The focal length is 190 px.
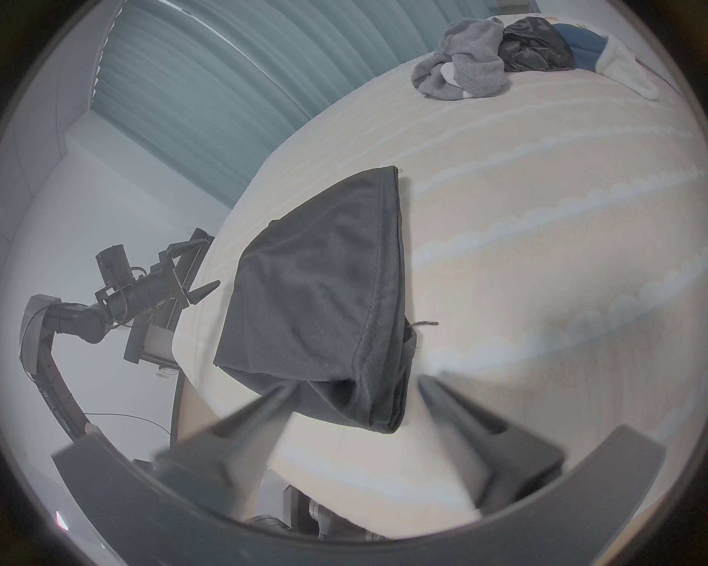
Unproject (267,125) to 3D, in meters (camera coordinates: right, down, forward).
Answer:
(-0.726, -1.318, 1.226)

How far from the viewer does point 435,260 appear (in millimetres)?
129

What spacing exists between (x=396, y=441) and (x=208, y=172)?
265.8 centimetres

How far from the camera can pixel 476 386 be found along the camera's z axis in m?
0.081

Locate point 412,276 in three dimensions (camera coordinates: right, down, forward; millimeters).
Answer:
(42, -6, 136)

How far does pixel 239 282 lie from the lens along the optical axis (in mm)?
305

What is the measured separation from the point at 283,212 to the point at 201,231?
2360 millimetres

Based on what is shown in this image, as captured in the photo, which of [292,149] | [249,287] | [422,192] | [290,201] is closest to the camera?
[422,192]

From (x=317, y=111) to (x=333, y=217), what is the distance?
1543mm

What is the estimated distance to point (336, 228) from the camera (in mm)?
203

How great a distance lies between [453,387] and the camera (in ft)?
0.289

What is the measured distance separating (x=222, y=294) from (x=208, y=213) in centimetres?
236.3

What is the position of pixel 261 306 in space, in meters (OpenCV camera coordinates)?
(-0.115, 0.027, 0.223)

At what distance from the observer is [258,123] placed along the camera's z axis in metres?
1.200

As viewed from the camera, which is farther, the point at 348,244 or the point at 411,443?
the point at 348,244

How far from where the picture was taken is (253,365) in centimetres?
19.2

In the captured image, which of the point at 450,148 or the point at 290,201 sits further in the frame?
the point at 290,201

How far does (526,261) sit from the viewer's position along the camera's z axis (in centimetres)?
9.1

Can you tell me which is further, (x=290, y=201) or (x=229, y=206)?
(x=229, y=206)

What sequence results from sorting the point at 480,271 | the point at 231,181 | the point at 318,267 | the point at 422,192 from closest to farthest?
the point at 480,271 → the point at 422,192 → the point at 318,267 → the point at 231,181

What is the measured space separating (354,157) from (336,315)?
26.4 centimetres

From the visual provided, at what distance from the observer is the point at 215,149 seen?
138.8cm

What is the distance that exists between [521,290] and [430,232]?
78 mm
